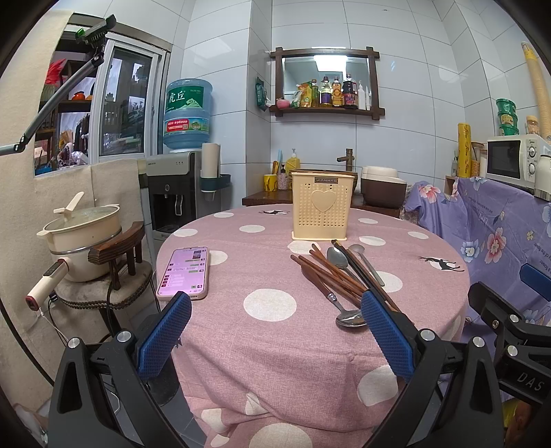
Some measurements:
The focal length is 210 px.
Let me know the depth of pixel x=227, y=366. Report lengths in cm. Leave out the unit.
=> 18.2
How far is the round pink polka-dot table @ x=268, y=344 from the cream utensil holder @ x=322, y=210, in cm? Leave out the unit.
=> 33.8
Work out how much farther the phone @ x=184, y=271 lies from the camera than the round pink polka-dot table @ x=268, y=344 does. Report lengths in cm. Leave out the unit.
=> 12.2
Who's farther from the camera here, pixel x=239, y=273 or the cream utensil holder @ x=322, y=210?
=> cream utensil holder @ x=322, y=210
